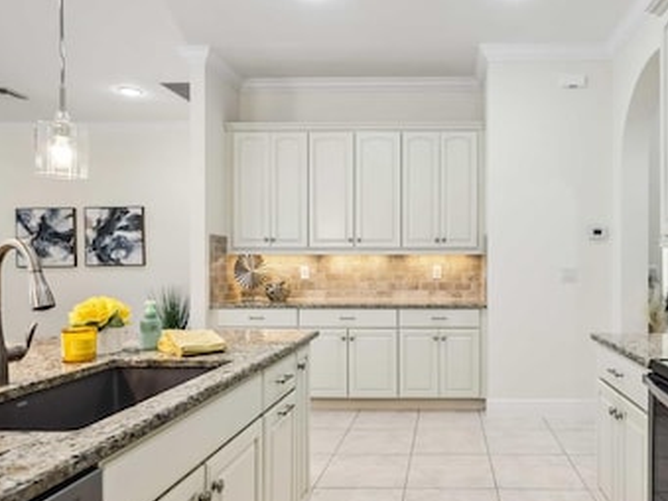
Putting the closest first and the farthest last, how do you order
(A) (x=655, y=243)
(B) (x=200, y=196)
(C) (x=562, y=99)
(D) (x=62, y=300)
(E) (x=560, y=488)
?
(E) (x=560, y=488) → (C) (x=562, y=99) → (B) (x=200, y=196) → (A) (x=655, y=243) → (D) (x=62, y=300)

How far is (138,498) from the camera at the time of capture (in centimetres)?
120

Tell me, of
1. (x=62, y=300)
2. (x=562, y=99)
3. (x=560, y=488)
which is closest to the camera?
(x=560, y=488)

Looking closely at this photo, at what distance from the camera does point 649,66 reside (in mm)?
3097

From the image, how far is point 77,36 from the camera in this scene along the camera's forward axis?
446 cm

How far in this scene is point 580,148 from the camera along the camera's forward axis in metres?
3.76

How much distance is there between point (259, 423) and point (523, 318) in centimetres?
261

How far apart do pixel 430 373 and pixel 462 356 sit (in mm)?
297

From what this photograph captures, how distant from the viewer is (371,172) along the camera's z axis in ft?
14.9

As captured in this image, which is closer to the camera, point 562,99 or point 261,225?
point 562,99

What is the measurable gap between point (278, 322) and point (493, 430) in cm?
195

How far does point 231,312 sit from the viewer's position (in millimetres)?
4591

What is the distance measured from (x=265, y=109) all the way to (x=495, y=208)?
94.4 inches

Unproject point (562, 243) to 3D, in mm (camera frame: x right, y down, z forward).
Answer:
(1787, -54, 3778)

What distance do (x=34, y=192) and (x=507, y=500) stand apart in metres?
6.63

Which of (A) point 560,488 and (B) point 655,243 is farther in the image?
(B) point 655,243

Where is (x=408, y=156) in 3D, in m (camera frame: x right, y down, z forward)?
(0.68, -0.81, 4.46)

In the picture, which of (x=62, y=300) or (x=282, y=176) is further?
(x=62, y=300)

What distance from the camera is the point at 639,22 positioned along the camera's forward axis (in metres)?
3.17

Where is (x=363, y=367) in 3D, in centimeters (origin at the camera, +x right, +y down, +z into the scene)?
(28, 97, 432)

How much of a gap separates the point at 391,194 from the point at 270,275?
139 centimetres

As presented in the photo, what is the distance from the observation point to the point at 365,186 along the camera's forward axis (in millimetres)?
4569

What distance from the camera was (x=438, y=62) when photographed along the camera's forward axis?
14.0ft
